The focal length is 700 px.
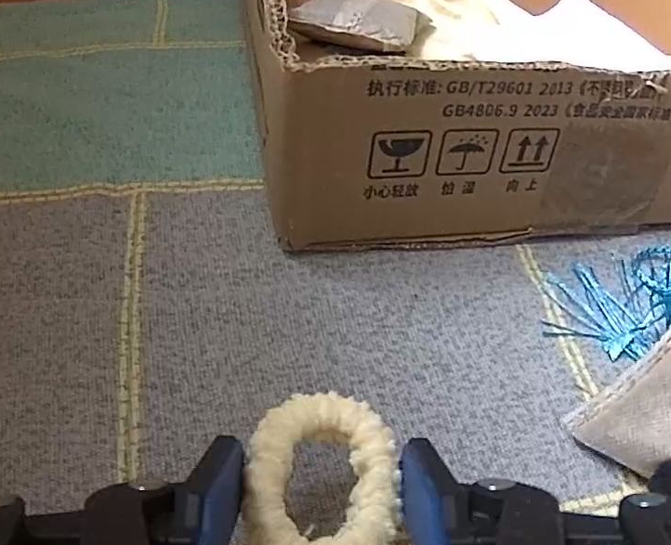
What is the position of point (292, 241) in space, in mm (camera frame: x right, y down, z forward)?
(-15, -11, 239)

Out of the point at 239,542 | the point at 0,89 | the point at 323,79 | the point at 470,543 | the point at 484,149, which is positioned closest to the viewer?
the point at 470,543

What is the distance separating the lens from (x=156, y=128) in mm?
293

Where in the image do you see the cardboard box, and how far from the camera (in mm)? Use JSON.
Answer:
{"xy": [518, 149], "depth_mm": 229}

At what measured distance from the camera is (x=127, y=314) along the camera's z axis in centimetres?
21.8

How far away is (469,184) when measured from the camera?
9.30 inches

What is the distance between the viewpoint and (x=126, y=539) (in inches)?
3.21

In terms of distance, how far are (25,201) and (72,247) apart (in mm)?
36

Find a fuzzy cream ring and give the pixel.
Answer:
[319, 486]

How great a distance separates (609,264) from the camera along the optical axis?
0.259 m

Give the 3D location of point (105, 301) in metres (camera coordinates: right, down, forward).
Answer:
(-0.076, 0.009, 0.221)

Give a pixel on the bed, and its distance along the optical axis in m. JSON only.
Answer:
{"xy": [6, 316], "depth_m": 0.212}

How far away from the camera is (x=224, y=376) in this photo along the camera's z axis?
0.674 feet

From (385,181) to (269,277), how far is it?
51 mm

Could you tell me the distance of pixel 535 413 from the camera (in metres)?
0.206

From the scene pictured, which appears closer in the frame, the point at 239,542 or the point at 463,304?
the point at 239,542

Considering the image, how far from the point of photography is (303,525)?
0.173 meters

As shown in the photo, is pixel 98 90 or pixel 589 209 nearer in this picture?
pixel 589 209

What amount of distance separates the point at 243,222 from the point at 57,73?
0.150 metres

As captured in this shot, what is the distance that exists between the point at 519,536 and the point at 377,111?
14.8 cm
